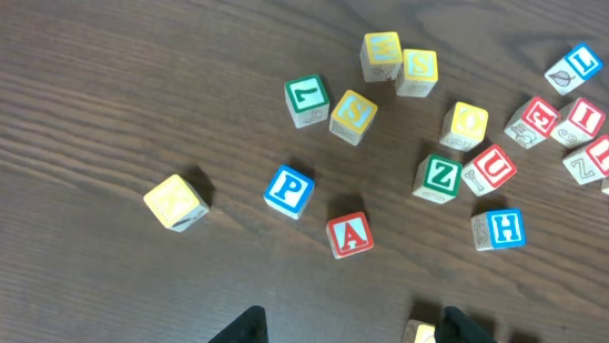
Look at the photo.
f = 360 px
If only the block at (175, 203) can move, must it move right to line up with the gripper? Yes
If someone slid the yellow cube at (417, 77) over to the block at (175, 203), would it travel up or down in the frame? down
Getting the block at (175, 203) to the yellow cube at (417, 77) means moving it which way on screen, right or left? right
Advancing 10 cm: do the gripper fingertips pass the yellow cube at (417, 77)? No
